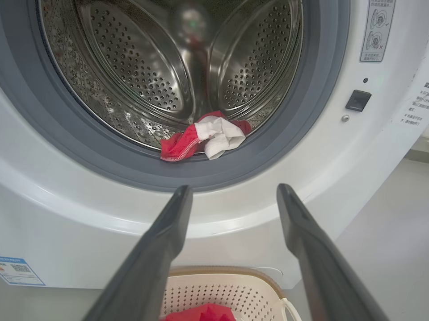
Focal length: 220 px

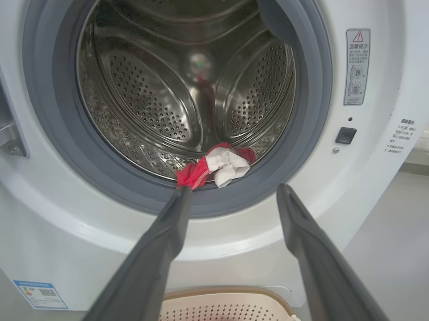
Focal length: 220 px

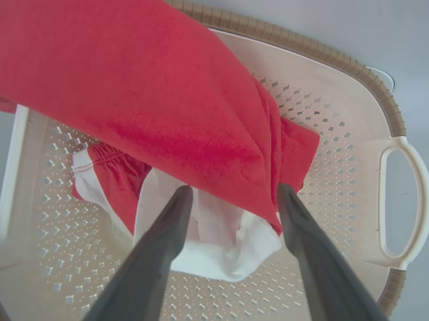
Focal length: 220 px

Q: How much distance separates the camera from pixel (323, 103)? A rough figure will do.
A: 19 centimeters
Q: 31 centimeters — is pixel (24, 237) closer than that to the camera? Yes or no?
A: yes
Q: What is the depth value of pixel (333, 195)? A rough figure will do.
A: 19 centimeters
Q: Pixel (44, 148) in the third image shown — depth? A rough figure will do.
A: 15 centimeters
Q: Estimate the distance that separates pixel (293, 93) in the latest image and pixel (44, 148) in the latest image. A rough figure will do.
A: 20 centimeters
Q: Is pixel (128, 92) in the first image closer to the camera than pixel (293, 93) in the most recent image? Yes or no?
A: no
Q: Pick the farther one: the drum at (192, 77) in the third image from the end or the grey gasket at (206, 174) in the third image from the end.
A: the drum
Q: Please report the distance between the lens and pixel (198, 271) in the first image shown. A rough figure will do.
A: 37 centimeters
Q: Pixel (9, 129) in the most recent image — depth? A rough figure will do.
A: 18 centimeters
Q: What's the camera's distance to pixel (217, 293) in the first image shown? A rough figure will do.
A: 41 centimeters
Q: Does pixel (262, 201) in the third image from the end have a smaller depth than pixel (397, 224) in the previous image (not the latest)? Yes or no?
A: yes
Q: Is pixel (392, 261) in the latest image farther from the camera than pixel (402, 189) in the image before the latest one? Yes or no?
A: no
